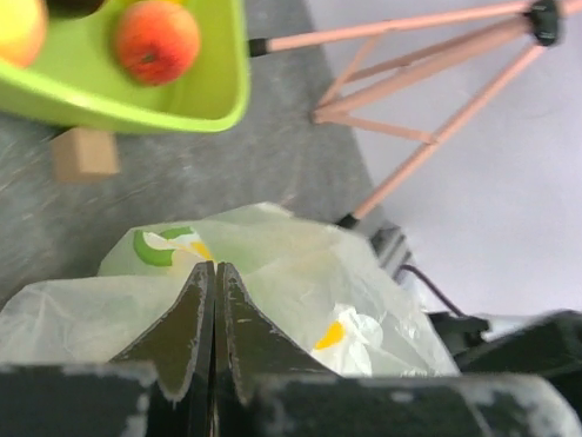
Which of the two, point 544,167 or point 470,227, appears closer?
point 544,167

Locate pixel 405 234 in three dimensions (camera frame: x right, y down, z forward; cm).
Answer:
(18.0, 2.6, 85.5)

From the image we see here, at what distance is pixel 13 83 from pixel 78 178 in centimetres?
10.1

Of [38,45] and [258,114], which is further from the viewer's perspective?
[258,114]

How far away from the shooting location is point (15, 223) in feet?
0.95

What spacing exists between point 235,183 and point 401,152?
36.6 cm

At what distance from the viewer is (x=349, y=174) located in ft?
2.39

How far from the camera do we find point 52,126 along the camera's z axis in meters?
0.33

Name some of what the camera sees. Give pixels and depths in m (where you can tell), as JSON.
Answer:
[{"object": "film", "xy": [305, 278]}, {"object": "small tan block", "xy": [82, 153], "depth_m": 0.306}]

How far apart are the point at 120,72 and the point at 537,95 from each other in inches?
21.85

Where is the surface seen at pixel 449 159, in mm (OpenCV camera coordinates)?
(229, -86, 780)

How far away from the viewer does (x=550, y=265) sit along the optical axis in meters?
0.79

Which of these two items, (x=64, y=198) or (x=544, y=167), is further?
(x=544, y=167)

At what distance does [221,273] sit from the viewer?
0.13 metres

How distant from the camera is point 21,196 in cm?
29.5

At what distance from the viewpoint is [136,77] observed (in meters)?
0.38

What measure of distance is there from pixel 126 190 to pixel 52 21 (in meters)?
0.13

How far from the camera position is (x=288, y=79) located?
0.64 metres
